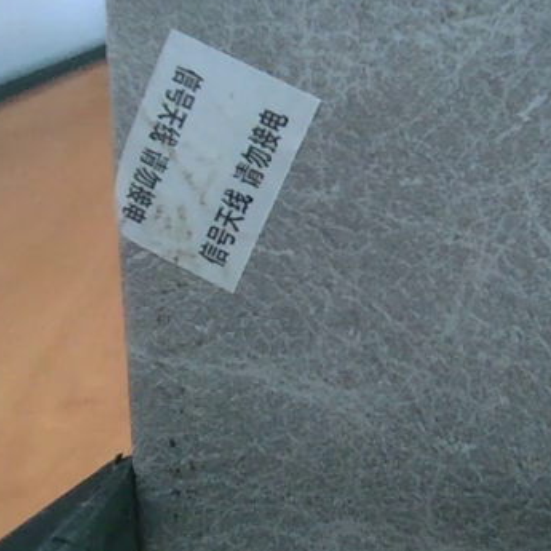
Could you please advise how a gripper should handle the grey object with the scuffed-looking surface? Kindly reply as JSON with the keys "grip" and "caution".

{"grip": "Hold it gently but firmly by opposite sides", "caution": "Avoid scraping or peeling the sticker on its surface"}

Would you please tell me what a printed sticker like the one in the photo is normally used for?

It is normally used to give information or a warning about the item it is attached to.

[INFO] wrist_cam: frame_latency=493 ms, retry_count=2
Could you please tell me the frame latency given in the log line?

It is 493 ms.

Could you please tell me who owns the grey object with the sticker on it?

I'm afraid the photo can't tell us who owns it.

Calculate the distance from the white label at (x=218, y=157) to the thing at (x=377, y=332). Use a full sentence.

The thing at (x=377, y=332) lies at a distance from the white label at (x=218, y=157) of about 2.7 cm.

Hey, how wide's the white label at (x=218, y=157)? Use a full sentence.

From the image, the width of the white label at (x=218, y=157) is estimated at 1.9 cm.

